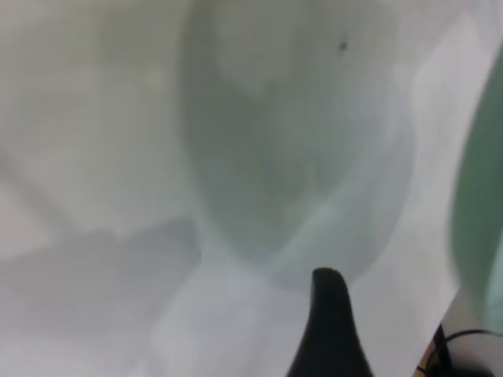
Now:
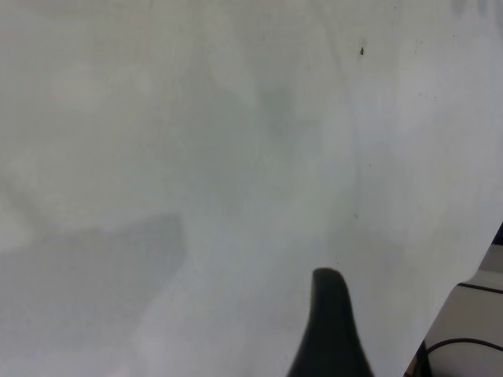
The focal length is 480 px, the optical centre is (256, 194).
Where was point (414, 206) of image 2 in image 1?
[412, 204]
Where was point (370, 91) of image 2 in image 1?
[356, 88]
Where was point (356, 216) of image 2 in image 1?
[346, 222]
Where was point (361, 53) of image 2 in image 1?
[343, 48]
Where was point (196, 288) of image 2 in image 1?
[164, 319]
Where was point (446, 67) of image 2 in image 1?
[441, 55]
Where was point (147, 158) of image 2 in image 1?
[96, 184]
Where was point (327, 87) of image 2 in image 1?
[306, 88]
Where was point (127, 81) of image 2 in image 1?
[67, 102]
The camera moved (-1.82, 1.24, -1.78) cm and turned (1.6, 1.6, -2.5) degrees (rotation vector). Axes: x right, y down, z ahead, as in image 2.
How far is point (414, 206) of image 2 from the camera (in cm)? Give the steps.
Match in image 1: (412, 204)
Lens distortion: small
Corrected for the turn = (412, 204) rotated by (-1.6, -1.6, 2.5) degrees = (397, 224)
Shift in y = 224 - 206 = 18 px
Pixels from centre = 224 - 194 = 30 px
Depth = (focal length * move down - pixels from centre * move ahead) / shift = (480 * 1.24 - 30 * (-1.78)) / 18 = (595.2 - (-53.4)) / 18 = 648.6 / 18 = 36.0 cm
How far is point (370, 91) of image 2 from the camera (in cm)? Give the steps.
Match in image 1: (356, 88)
Lens distortion: small
Corrected for the turn = (356, 88) rotated by (-1.6, -1.6, 2.5) degrees = (346, 107)
Shift in x = 346 - 370 = -24 px
Pixels from centre = 346 - 256 = 90 px
Depth = (focal length * move right - pixels from centre * move ahead) / shift = (480 * (-1.82) - 90 * (-1.78)) / (-24) = (-873.6 - (-160.2)) / (-24) = -713.4 / (-24) = 29.7 cm
